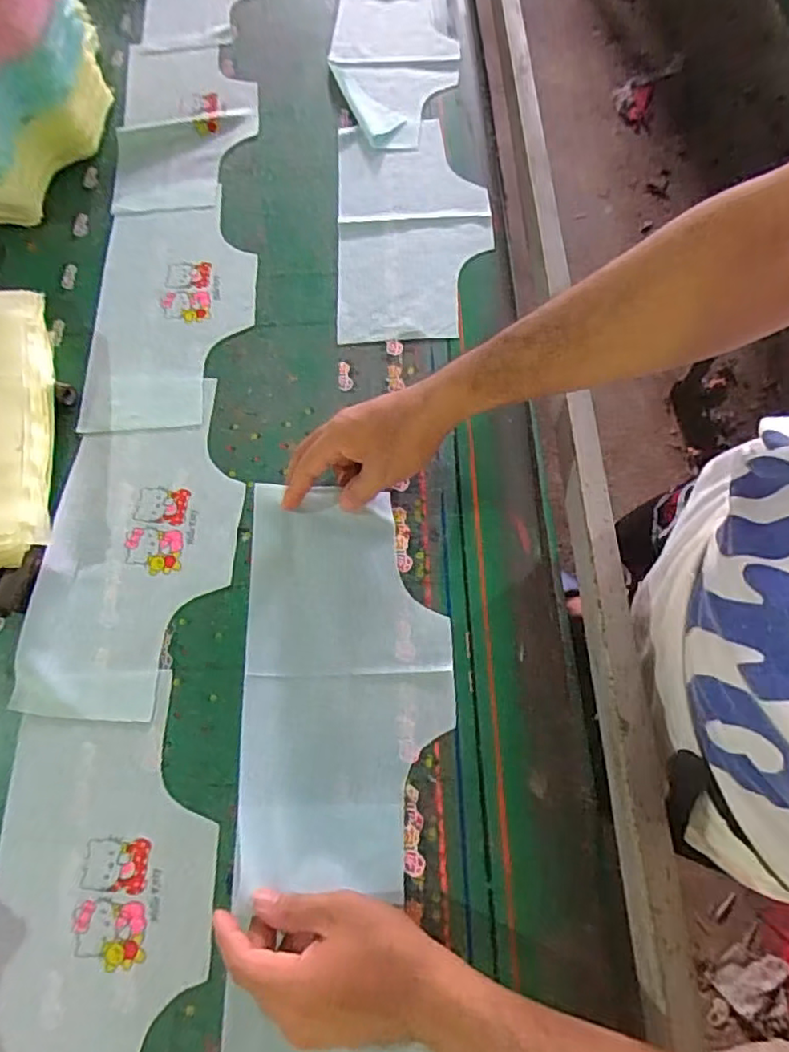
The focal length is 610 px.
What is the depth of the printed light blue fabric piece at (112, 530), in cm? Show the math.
Edge pixels: (207, 379), (105, 721)
Actual size ≈ 31.7 cm
Size in the image = √((207 - 105)² + (721 - 379)²) = 357 px
Depth = focal length × actual size / size in the image = 610 × 31.7 / 357 = 54.2 cm
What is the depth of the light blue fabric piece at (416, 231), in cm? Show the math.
Edge pixels: (426, 119), (426, 339)
Actual size ≈ 23.9 cm
Size in the image = 339 - 119 = 220 px
Depth = focal length × actual size / size in the image = 610 × 23.9 / 220 = 66.3 cm
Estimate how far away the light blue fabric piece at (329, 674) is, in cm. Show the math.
Edge pixels: (382, 495), (361, 893)
Actual size ≈ 31.8 cm
Size in the image = √((382 - 361)² + (893 - 495)²) = 399 px
Depth = focal length × actual size / size in the image = 610 × 31.8 / 399 = 48.6 cm
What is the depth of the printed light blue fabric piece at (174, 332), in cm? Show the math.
Edge pixels: (193, 209), (155, 429)
Actual size ≈ 23.7 cm
Size in the image = √((193 - 155)² + (429 - 209)²) = 223 px
Depth = focal length × actual size / size in the image = 610 × 23.7 / 223 = 64.8 cm
